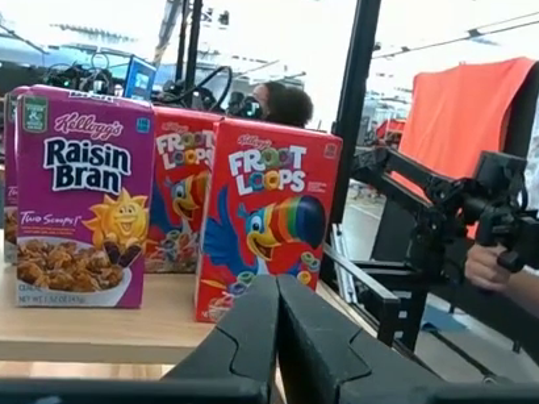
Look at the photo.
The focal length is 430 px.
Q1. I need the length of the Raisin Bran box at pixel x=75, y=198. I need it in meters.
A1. I make the Raisin Bran box at pixel x=75, y=198 about 0.128 m.

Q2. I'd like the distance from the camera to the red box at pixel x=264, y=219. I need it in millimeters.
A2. It's about 257 mm away.

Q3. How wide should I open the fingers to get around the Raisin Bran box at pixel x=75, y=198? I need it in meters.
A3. I'd say 0.074 m.

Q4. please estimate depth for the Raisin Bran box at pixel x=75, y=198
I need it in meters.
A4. The depth is 0.249 m.

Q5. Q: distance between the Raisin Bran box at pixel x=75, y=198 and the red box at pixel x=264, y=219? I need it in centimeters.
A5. 11.2 cm or so.

